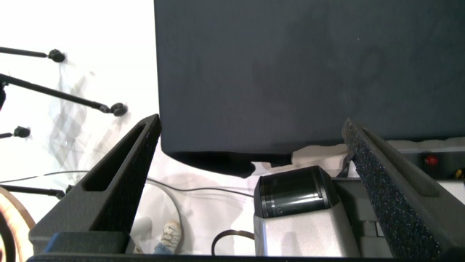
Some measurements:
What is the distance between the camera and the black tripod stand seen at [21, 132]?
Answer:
180.7 centimeters
